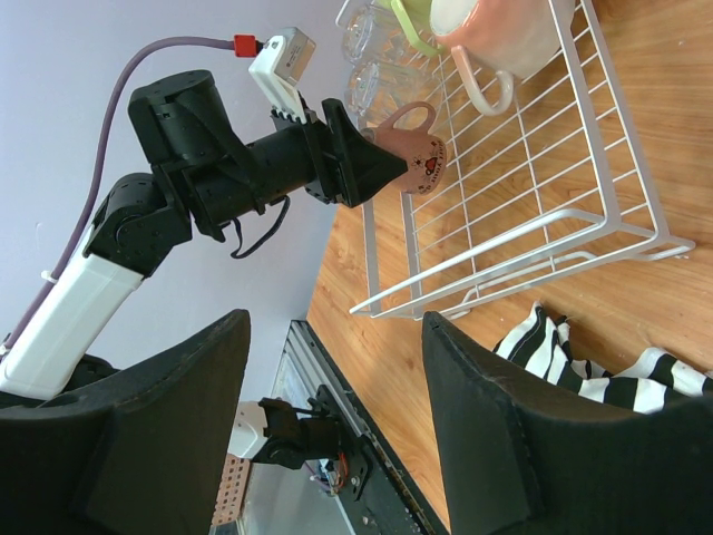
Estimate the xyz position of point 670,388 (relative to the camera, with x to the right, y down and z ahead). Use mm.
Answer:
(216, 84, 292)

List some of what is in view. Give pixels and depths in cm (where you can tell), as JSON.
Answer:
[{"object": "yellow-green mug", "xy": [412, 22], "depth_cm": 46.9}, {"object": "rack", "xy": [523, 224]}]

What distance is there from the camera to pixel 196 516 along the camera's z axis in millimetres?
98

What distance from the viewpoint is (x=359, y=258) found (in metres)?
0.723

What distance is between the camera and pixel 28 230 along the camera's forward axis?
2.253 ft

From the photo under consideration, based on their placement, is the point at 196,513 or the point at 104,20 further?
the point at 104,20

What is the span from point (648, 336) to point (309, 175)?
12.05 inches

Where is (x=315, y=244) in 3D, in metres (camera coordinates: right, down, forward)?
(-0.077, -0.041, 0.894)

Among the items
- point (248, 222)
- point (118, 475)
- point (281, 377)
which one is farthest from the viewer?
point (281, 377)

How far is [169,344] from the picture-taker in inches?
33.67

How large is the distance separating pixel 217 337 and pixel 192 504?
0.040 m

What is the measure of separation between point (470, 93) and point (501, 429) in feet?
1.199

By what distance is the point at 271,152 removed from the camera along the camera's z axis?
0.385m

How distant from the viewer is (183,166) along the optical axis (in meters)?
0.345

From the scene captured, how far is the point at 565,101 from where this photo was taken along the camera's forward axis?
0.407 metres

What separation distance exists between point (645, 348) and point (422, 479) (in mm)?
307

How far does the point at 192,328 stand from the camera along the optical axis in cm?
86.1

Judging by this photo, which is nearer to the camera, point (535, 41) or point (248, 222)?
point (535, 41)
